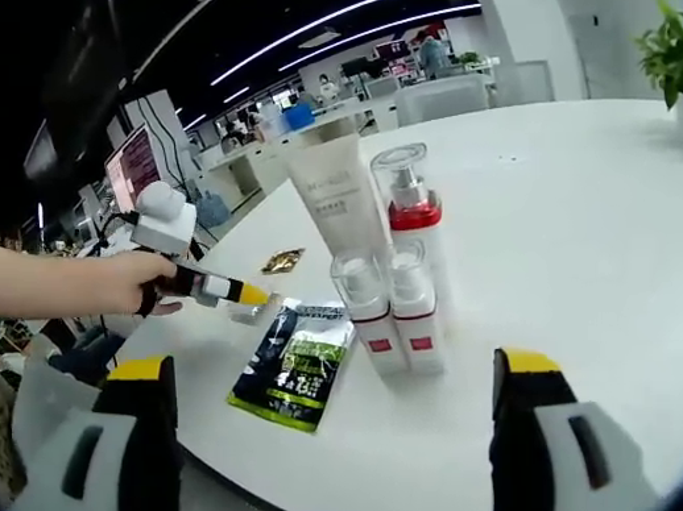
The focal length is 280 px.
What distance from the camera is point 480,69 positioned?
322.3 centimetres

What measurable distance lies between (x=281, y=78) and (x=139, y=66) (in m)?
3.070

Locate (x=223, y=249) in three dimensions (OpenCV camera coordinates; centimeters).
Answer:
(-28.1, -1.1, 62.1)

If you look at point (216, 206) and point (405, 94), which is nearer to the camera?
point (405, 94)

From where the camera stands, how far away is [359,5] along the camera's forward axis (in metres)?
3.073

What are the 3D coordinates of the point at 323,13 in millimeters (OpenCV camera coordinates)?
(-253, -3827, 3153)

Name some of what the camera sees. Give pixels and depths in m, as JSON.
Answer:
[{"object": "green sachet", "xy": [297, 365], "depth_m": 0.266}, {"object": "white tube", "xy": [334, 196], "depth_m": 0.194}, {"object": "red-banded pump bottle", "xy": [409, 214], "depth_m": 0.178}]

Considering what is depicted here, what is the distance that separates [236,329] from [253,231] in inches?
13.40

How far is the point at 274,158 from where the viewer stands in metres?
2.698

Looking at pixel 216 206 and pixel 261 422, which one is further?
pixel 216 206

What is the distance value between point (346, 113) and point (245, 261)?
7.591 ft

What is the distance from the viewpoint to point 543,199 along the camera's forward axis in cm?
32.3

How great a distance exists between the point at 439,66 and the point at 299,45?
289.4 centimetres

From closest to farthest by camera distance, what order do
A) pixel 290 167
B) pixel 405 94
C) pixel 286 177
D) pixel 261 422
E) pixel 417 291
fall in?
1. pixel 417 291
2. pixel 290 167
3. pixel 261 422
4. pixel 405 94
5. pixel 286 177

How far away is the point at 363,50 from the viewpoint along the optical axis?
4.444 metres

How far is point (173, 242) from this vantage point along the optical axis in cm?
25.2

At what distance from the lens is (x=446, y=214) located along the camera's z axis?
39.6cm

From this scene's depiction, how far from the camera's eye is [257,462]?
184 mm
